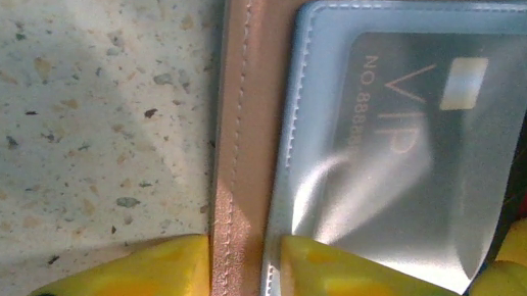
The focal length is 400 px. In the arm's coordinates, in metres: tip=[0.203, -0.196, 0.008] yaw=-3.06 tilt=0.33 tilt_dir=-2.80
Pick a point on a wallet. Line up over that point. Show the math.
Wallet: pixel (242, 102)
Where the gripper would land: (242, 256)
Offset right in the image ≈ -0.002 m
Offset up in the image ≈ 0.039 m
Image right, in the arm's axes = (cos(yaw), sin(yaw)) = (cos(-3.06), sin(-3.06)) = (-0.997, -0.082)
Image up, in the arm's axes = (-sin(yaw), cos(yaw)) = (0.082, -0.997)
Move = offset right · image right + offset up · image up = -0.002 · (-0.997, -0.082) + 0.039 · (0.082, -0.997) = (0.005, -0.039) m
Goal = tip + move = (0.203, -0.196) + (0.005, -0.039) = (0.208, -0.235) m
Length of the move = √(0.005² + (-0.039)²) = 0.039 m
Lined up before the move (within 0.02 m)? 0.039 ≥ 0.02, so no
